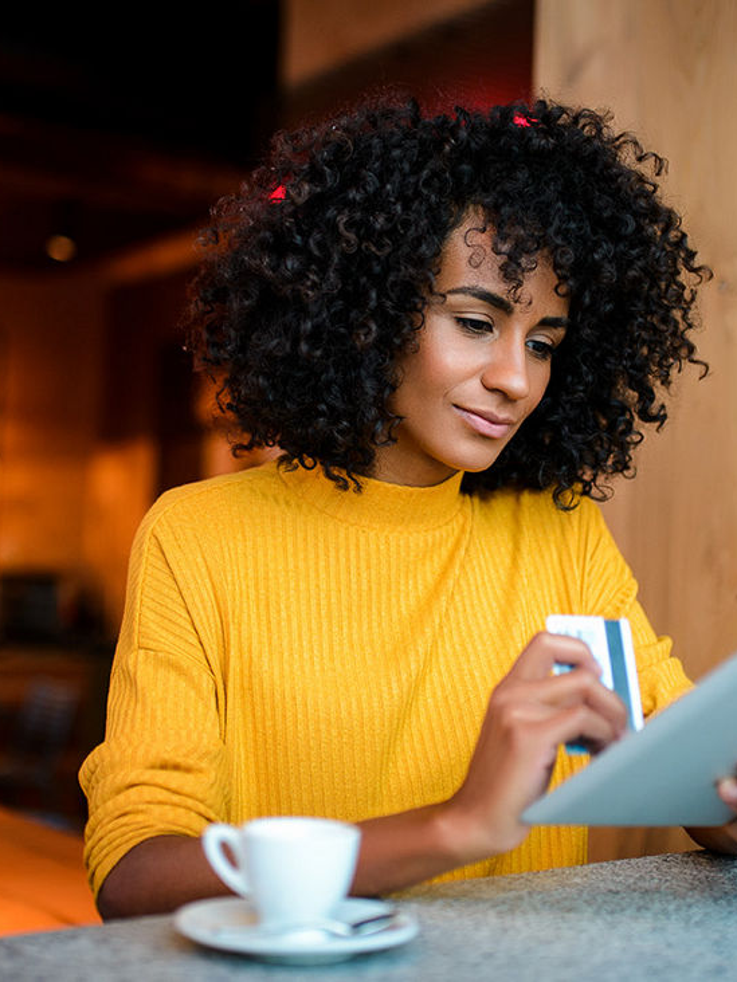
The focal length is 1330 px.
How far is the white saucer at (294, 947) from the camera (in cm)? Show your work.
Endpoints: (172, 926), (418, 929)
Actual span: about 16.8 cm
Apparent span = sqrt((418 - 172)^2 + (929 - 926)^2) = 246 px
Distance from the camera = focal length * actual span / apparent span = 1330 * 16.8 / 246 = 90.8 cm
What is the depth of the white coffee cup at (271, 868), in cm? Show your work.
Endpoints: (202, 846), (359, 846)
Actual span: about 11.0 cm
Apparent span = 359 - 202 = 157 px
Distance from the camera = focal length * actual span / apparent span = 1330 * 11.0 / 157 = 93.2 cm
